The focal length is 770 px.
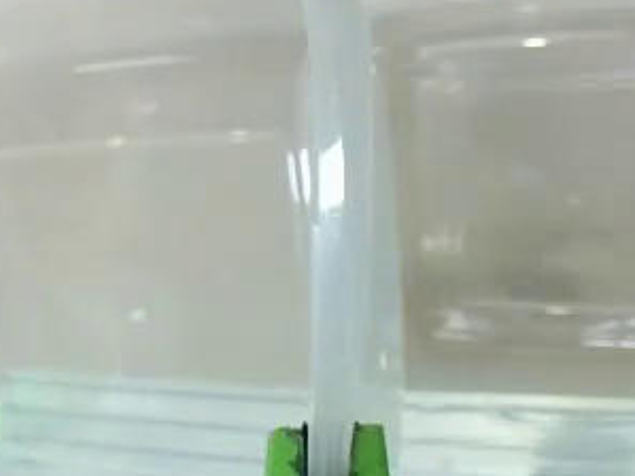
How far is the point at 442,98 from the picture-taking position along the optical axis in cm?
37.8

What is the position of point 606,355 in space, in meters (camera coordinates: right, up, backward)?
(0.156, -0.062, -0.392)

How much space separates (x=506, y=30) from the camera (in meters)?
0.361

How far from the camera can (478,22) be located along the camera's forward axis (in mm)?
364

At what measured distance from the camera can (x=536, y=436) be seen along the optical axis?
415mm

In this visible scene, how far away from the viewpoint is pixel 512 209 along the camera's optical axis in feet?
1.262

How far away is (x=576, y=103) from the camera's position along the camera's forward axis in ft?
1.189

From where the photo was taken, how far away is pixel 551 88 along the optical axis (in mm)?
364

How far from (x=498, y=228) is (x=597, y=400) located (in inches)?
4.45

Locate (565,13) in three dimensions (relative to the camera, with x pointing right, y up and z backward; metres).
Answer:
(0.120, 0.110, -0.352)

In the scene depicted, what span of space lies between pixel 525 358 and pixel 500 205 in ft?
0.282

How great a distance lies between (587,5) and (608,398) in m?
0.209

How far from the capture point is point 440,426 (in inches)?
16.79

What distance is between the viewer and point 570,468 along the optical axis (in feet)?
1.364

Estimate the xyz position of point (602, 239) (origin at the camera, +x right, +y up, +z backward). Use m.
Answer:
(0.146, 0.001, -0.377)
